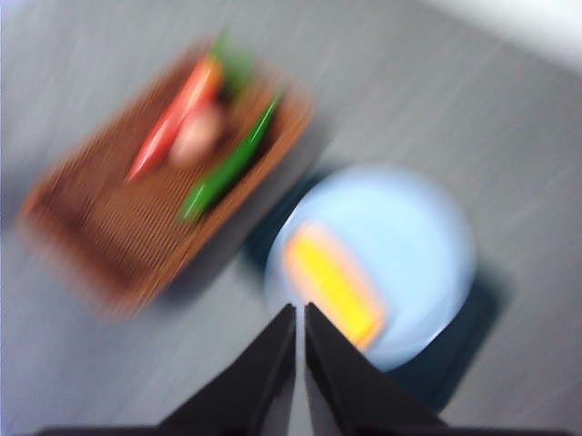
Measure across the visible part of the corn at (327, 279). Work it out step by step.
Physical span ≈ 13.6 cm
Edges: (291, 237), (376, 334)
Span in pixels = √((376 − 291)² + (334 − 237)²) = 129 px
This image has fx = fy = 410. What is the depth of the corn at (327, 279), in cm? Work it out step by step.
Distance = focal length × physical span ÷ span in pixels = 410 × 13.6 ÷ 129 = 43.2 cm
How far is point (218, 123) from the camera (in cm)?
54.5
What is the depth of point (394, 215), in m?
0.50
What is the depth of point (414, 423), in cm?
6.4
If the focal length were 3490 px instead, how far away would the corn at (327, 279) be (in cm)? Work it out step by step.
Distance = focal length × physical span ÷ span in pixels = 3490 × 13.6 ÷ 129 = 367.9 cm
